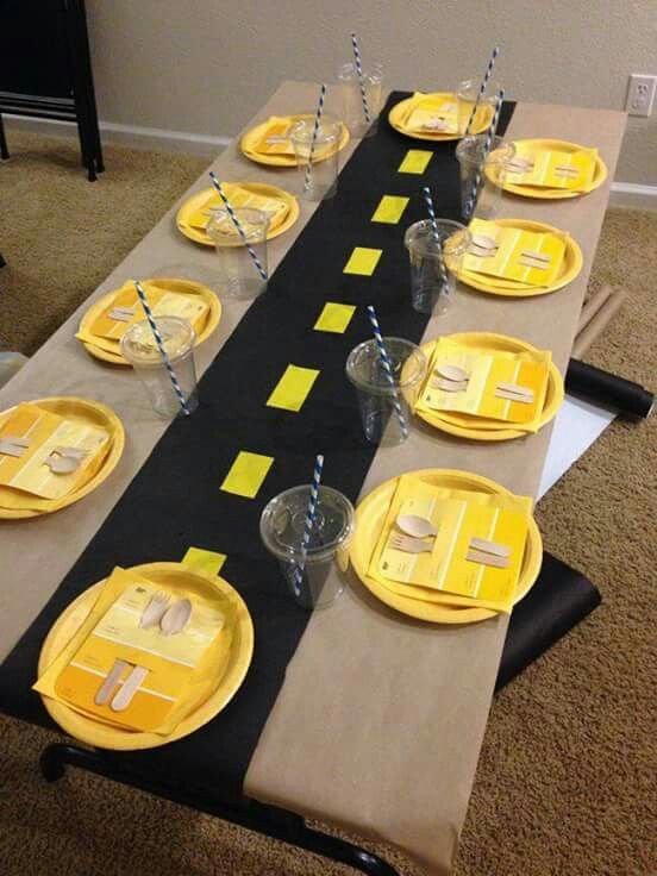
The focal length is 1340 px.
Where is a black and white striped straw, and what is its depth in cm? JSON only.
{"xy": [162, 349], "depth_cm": 160.7}
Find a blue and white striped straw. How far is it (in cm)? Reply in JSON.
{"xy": [308, 524], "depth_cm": 144.5}
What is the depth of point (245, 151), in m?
2.143
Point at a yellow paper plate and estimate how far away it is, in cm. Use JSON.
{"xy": [195, 718], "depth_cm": 132.6}
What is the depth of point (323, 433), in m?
1.624
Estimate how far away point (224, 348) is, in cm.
176.0
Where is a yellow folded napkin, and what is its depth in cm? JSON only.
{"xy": [145, 649], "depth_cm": 139.1}
